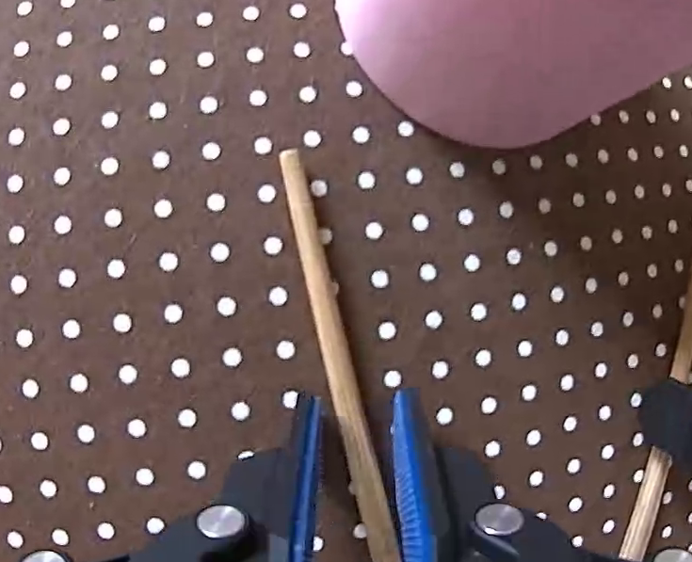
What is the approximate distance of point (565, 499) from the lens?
14.5 cm

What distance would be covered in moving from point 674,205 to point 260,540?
152 mm

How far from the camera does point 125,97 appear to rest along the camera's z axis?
0.124 metres

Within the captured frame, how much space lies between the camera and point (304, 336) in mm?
131

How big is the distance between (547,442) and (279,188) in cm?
9.5

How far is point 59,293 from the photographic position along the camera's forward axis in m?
0.119

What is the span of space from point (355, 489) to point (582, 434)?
65mm

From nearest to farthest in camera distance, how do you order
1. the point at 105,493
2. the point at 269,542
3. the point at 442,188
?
the point at 269,542 < the point at 105,493 < the point at 442,188

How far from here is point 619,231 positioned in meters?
0.153

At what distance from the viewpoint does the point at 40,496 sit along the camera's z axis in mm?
115

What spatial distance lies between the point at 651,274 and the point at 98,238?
151 mm

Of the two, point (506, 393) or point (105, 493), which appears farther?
point (506, 393)

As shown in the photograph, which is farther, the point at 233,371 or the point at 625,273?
the point at 625,273

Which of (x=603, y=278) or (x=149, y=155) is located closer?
(x=149, y=155)

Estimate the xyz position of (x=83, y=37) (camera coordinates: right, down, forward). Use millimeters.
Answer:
(-65, -59, 123)

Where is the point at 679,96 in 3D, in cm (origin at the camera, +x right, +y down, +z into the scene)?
(11.1, -6.1, 16.3)

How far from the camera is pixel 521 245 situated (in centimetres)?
14.4

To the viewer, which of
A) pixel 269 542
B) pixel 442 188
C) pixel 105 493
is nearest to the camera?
pixel 269 542

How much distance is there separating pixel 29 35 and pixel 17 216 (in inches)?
1.83

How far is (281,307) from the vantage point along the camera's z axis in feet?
0.427

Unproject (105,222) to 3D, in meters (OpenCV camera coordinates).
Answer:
(-0.054, -0.013, 0.123)

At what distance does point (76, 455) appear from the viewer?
118 mm

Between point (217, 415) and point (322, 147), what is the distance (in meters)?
0.067
